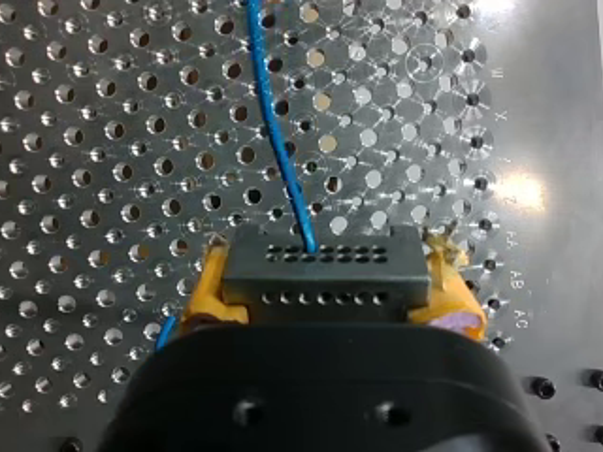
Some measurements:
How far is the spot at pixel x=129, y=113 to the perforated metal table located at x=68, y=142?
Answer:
3.5 centimetres
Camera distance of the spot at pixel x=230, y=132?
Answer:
29.0 centimetres
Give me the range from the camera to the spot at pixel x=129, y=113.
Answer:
29.2 centimetres
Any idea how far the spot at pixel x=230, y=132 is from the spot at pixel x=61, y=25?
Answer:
9.9 centimetres
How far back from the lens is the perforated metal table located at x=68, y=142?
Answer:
29.6 centimetres
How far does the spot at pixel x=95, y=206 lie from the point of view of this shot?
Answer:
29.7 centimetres
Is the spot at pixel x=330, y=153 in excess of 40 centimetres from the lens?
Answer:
nope
